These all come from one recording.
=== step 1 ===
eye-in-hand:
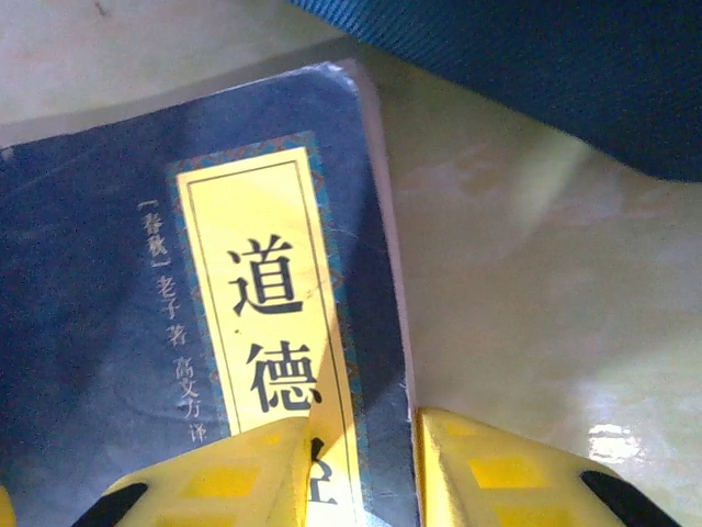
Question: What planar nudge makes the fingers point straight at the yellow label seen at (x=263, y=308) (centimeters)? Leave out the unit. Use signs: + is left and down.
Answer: [2.1, -2.6]

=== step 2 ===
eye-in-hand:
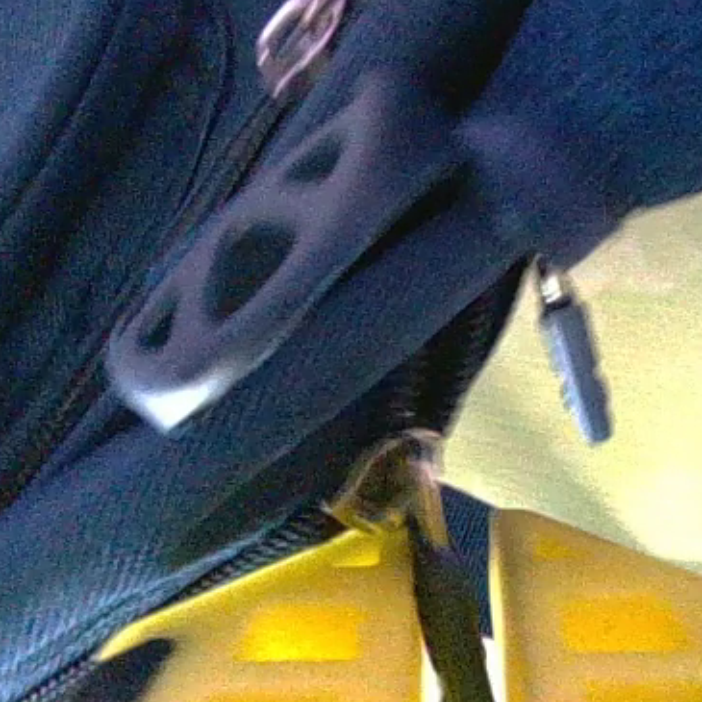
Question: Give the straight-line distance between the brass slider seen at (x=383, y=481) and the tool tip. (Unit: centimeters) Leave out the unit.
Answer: 1.3

